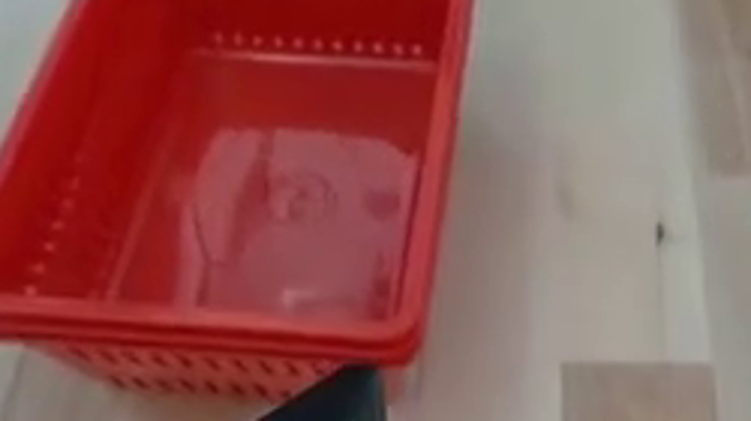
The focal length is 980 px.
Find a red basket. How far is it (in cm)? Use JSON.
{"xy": [193, 251], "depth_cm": 31.4}
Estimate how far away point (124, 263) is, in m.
0.303
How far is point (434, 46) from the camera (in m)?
0.346
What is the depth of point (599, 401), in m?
0.296
